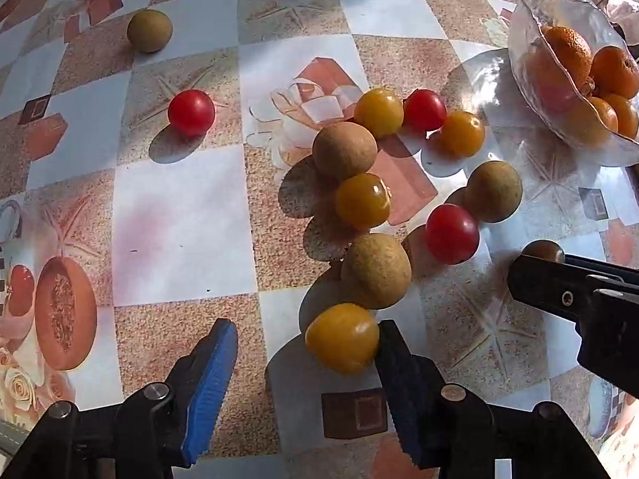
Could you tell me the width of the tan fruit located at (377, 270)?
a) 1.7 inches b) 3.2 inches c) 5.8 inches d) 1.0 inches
d) 1.0 inches
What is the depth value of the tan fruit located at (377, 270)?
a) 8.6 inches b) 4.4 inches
b) 4.4 inches
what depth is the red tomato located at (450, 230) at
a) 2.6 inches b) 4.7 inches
b) 4.7 inches
